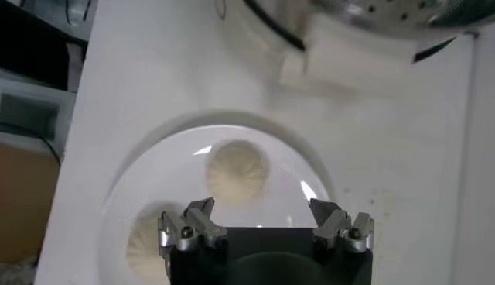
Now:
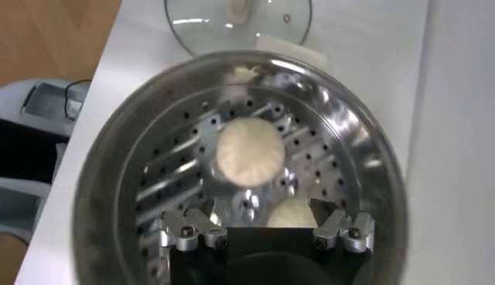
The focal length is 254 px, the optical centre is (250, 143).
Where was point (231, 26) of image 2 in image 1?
out of view
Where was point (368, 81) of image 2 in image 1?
out of view
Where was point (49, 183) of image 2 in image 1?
[65, 90]
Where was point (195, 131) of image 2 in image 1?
out of view
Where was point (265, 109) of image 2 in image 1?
out of view
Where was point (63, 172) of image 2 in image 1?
out of view
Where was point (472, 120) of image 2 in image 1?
out of view
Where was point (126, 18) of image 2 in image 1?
out of view
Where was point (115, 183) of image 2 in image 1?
out of view
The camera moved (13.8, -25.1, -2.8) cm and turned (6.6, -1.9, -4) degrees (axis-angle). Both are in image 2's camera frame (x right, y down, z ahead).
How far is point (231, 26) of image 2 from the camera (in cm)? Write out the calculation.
In image 1: out of view, so can't triangulate
Depth by eye ≈ 48.1 cm
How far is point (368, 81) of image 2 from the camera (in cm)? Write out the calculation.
In image 1: out of view, so can't triangulate
Depth by eye ≈ 49.6 cm
